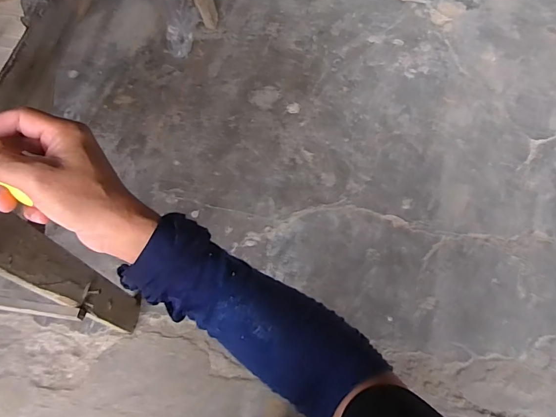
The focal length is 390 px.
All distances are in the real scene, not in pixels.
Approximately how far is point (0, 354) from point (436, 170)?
2.940ft

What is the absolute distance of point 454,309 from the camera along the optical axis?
2.368ft

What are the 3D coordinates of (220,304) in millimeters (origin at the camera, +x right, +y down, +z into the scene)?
(-45, 73, 301)

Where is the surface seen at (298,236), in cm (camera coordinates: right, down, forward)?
(3.6, 5.1, 76.1)

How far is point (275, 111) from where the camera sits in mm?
881

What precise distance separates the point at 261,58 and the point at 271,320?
77.4 centimetres

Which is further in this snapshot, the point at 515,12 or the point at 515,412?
the point at 515,12

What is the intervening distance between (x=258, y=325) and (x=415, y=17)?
0.98 meters

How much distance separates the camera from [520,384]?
68.6 cm

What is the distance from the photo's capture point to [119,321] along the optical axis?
0.64 metres

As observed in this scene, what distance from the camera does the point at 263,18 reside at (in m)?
0.98

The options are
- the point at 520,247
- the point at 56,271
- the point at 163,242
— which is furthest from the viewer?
the point at 520,247

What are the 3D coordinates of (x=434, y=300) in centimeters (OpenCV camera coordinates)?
(27.4, 15.8, 72.0)

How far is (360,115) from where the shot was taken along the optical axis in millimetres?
878

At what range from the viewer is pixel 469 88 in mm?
913

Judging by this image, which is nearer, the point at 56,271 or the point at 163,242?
the point at 163,242

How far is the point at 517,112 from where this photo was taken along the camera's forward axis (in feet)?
2.93

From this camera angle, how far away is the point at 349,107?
0.88 m

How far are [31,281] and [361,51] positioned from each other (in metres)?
0.85

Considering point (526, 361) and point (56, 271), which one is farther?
point (526, 361)

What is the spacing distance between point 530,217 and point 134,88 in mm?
894

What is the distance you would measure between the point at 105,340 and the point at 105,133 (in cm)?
42.0

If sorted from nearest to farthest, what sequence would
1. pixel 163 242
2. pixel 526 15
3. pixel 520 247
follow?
1. pixel 163 242
2. pixel 520 247
3. pixel 526 15
